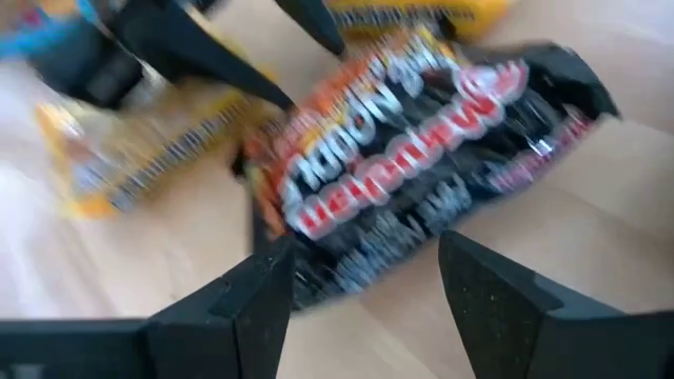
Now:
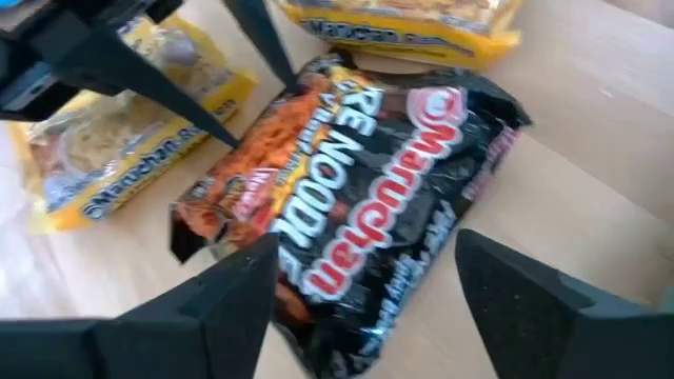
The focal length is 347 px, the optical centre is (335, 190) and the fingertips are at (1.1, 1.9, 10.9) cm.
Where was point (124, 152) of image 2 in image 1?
[152, 140]
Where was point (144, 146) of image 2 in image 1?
[171, 135]
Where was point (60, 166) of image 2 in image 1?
[90, 156]
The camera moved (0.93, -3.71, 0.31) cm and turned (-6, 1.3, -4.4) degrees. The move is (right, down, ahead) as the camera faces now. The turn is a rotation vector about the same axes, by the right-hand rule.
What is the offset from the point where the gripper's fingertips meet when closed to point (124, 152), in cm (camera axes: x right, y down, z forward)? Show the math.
Match in image 1: (152, 140)
Lens distortion: small
Corrected for the turn = (152, 140) rotated by (6, -1.3, 4.4) degrees = (143, 86)
Shift in y = 86 - 152 = -66 px
Pixels from centre = 86 - 190 = -104 px
Depth = (focal length * move down - pixels from centre * move ahead) / shift = (347 * (-3.71) - (-104) * 0.31) / (-66) = (-1287.37 - (-32.24)) / (-66) = -1255.13 / (-66) = 19.0 cm
Right of the camera = (x - centre x) * depth / focal length = (124 - 335) * 19.0 / 347 = -11.6 cm
Down from the camera = (y - centre y) * depth / focal length = (152 - 190) * 19.0 / 347 = -2.1 cm
From the fingertips = (right, down, depth) - fingertips = (-11.6, -2.1, 19.0) - (1.1, 1.9, 10.9) = (-12.7, -4.0, 8.1) cm
Between the fingers? no
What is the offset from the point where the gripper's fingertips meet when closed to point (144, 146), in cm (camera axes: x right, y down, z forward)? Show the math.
Match in image 1: (171, 135)
Lens distortion: small
Corrected for the turn = (171, 135) rotated by (6, -1.3, 4.4) degrees = (163, 83)
Shift in y = 83 - 146 = -63 px
Pixels from centre = 83 - 190 = -107 px
Depth = (focal length * move down - pixels from centre * move ahead) / shift = (347 * (-3.71) - (-107) * 0.31) / (-63) = (-1287.37 - (-33.17)) / (-63) = -1254.2 / (-63) = 19.9 cm
Right of the camera = (x - centre x) * depth / focal length = (144 - 335) * 19.9 / 347 = -11.0 cm
Down from the camera = (y - centre y) * depth / focal length = (146 - 190) * 19.9 / 347 = -2.5 cm
From the fingertips = (right, down, depth) - fingertips = (-11.0, -2.5, 19.9) - (1.1, 1.9, 10.9) = (-12.1, -4.4, 9.0) cm
Between the fingers? no
